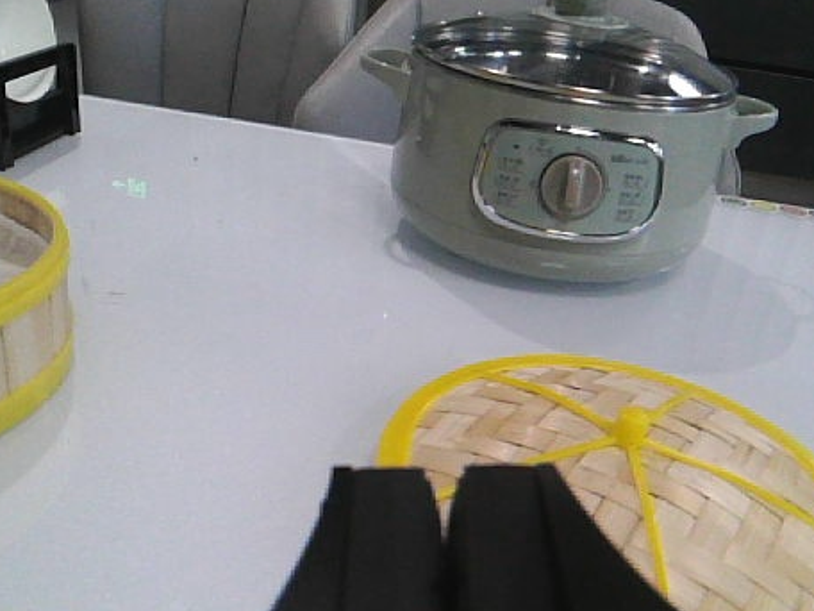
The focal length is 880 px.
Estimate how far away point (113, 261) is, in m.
0.573
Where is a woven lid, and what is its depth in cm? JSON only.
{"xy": [709, 497], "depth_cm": 36.9}
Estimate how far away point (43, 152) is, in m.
0.736
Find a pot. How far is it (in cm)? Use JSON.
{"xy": [566, 136], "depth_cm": 54.7}
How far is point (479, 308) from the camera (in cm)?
57.8
